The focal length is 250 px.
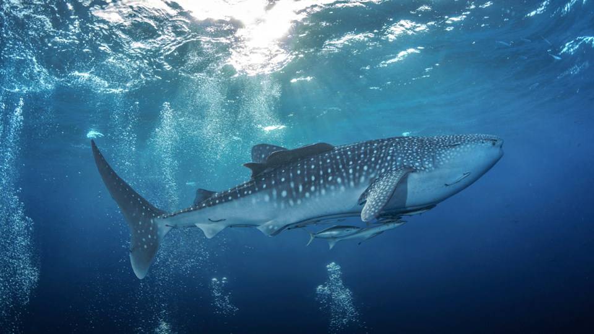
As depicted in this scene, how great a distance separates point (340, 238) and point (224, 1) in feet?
29.7

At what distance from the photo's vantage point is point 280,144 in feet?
106

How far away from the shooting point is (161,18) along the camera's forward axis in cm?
956

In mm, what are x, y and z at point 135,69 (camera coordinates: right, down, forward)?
(-8517, -5149, 13039)

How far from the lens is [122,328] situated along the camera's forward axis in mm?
10172

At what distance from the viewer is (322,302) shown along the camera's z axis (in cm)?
1200

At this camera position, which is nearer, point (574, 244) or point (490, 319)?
point (490, 319)

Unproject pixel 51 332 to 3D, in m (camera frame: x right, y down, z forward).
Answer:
(-10.20, 6.88, 10.26)

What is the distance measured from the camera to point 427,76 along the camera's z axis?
16.4m

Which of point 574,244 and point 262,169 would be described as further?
point 574,244

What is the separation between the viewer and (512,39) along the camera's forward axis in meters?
13.3

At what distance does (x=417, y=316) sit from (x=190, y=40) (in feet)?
51.3

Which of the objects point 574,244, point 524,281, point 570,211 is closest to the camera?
point 524,281

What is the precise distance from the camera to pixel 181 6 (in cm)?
904

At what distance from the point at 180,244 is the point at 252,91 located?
14.7m

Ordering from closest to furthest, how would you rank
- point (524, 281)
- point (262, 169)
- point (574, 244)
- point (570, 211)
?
point (262, 169)
point (524, 281)
point (574, 244)
point (570, 211)

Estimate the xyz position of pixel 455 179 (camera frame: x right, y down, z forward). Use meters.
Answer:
(1.85, 0.14, 2.88)

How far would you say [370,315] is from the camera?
35.1 ft

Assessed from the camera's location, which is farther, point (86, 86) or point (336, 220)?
point (86, 86)

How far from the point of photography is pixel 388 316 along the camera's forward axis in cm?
1052

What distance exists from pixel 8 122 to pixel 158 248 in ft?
80.6

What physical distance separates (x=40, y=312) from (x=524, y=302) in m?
22.6

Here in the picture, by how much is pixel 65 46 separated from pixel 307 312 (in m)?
15.8
